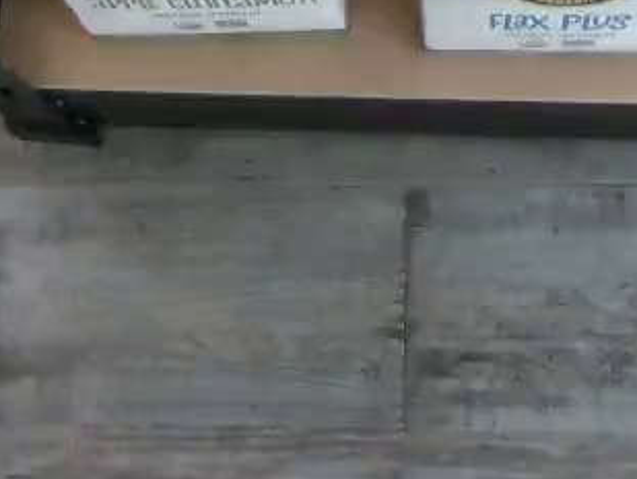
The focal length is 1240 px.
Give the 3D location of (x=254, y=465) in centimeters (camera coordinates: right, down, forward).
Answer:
(-3.5, 12.2, 66.8)

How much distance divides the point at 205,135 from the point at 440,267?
152mm

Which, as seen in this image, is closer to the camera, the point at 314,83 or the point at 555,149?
the point at 314,83

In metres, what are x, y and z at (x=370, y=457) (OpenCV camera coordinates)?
(0.028, 0.117, 0.661)

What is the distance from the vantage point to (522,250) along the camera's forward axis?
26.42 inches

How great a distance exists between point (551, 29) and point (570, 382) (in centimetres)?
19.3

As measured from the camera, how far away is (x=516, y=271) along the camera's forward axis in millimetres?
669

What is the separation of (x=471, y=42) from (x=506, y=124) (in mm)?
74

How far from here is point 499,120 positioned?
641 mm

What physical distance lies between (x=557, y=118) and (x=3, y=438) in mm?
346

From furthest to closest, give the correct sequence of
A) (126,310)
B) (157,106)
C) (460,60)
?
(126,310) → (157,106) → (460,60)

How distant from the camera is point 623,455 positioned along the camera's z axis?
0.643m

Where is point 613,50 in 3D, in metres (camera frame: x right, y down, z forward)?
(0.138, -0.088, 0.586)

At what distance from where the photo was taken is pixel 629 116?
0.620 m

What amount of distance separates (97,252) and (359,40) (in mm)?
198

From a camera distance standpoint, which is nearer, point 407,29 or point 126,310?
point 407,29

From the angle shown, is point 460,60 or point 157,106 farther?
point 157,106

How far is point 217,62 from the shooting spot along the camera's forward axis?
619mm

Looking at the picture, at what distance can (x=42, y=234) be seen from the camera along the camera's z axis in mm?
708

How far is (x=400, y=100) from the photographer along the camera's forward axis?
2.013 feet

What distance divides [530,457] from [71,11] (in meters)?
0.326

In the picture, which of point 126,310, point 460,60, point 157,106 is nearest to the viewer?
point 460,60

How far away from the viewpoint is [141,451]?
2.224ft
